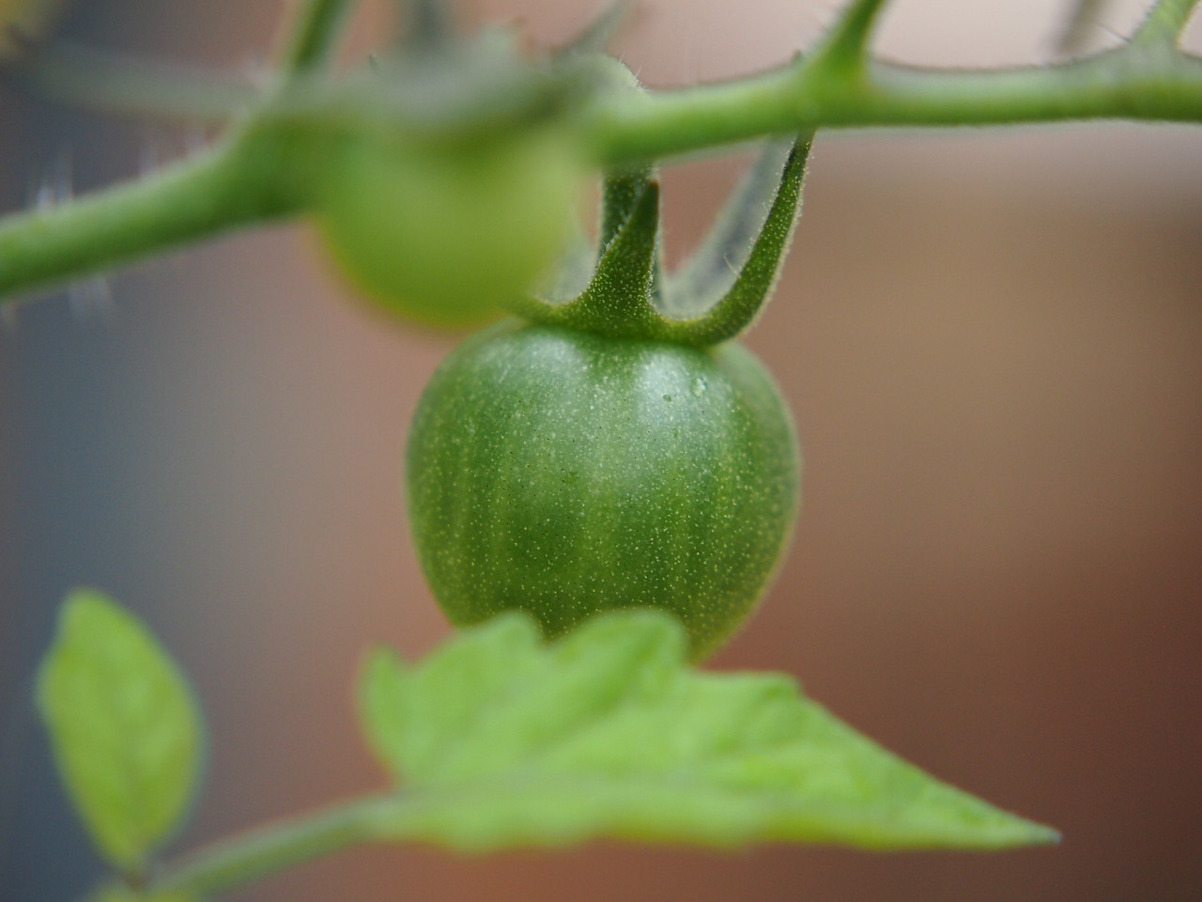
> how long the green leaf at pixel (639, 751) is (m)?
0.039
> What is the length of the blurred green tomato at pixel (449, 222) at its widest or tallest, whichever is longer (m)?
0.012
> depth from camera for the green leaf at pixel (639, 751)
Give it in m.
0.104
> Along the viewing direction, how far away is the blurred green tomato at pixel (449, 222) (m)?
0.093
